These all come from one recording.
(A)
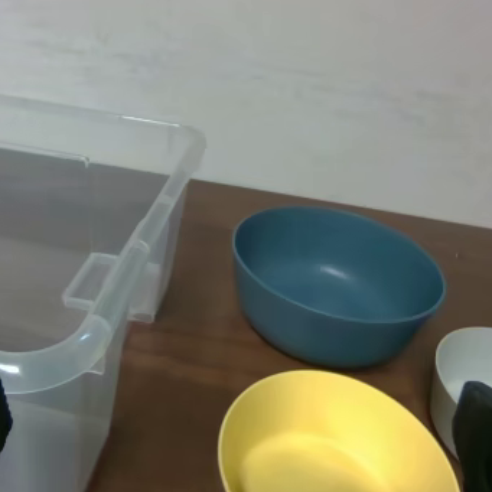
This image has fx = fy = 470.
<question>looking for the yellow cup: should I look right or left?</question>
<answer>Right</answer>
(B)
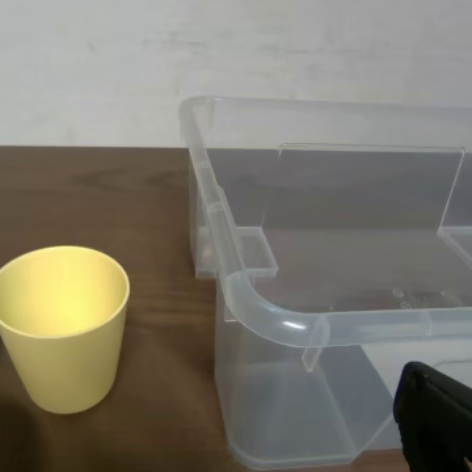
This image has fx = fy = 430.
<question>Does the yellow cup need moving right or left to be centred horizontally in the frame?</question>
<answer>Right</answer>
